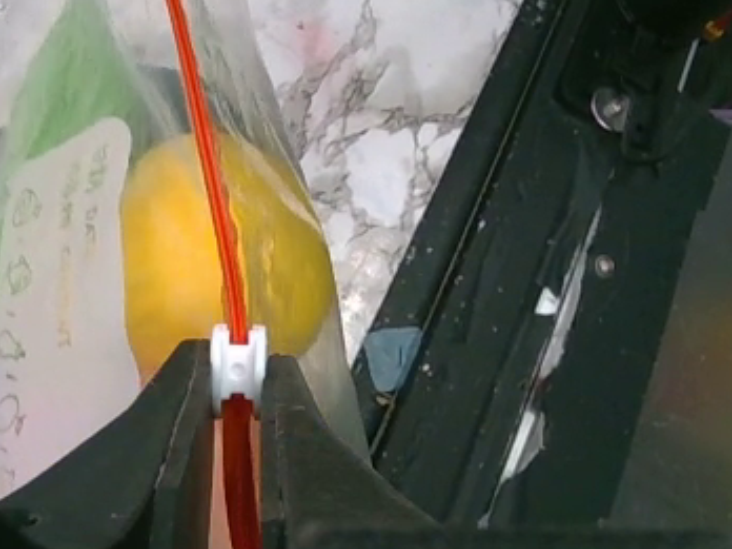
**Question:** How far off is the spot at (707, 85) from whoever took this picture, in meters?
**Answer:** It's 0.545m away.

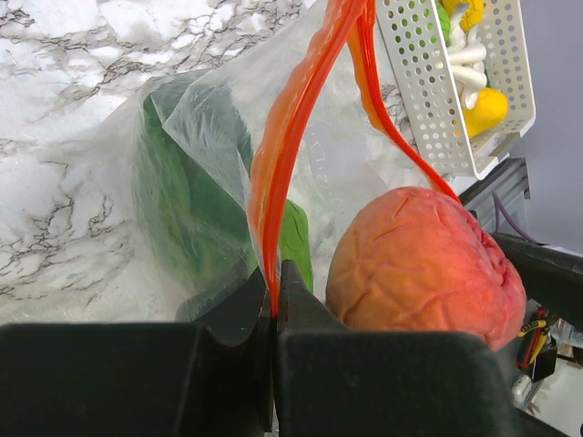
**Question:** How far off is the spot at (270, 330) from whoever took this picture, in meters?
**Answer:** It's 0.083m away.

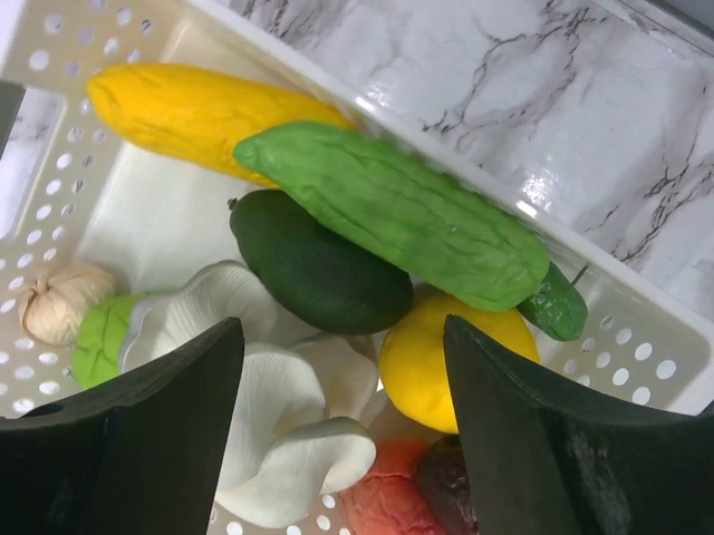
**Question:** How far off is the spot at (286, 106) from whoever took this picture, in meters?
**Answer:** It's 0.188m away.

